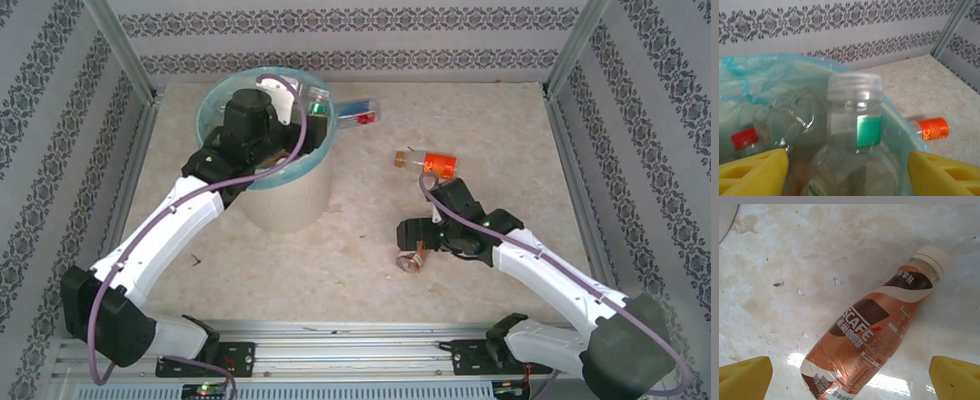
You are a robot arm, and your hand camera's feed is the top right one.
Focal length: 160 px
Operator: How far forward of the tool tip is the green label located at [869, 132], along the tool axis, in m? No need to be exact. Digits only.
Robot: 0.02
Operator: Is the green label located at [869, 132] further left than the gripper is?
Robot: no
